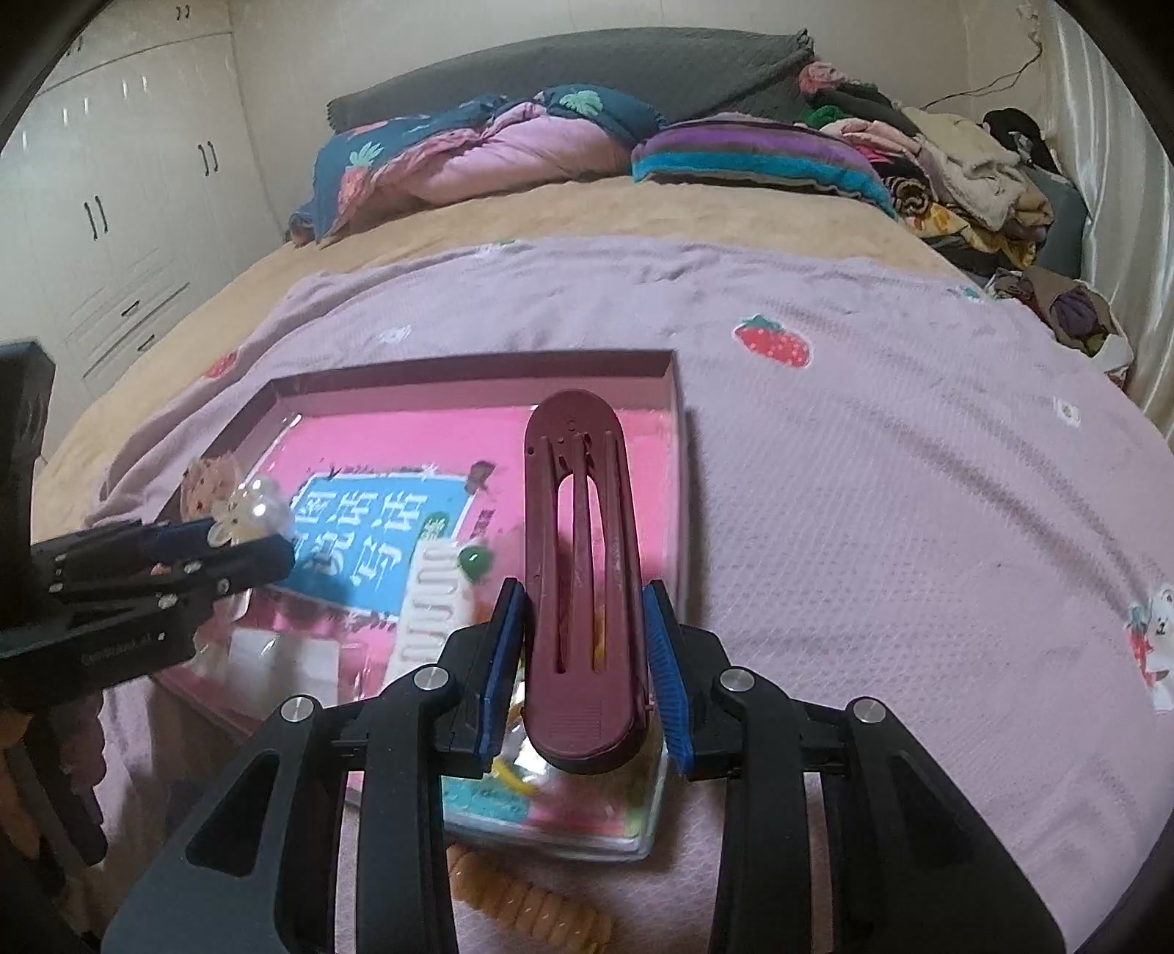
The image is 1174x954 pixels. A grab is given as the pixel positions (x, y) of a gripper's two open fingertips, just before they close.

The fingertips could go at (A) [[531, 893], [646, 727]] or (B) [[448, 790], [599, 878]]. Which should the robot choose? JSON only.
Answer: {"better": "A", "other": "finger_hits_object"}

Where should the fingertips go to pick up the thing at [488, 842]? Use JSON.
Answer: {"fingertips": [[560, 795], [592, 895]]}

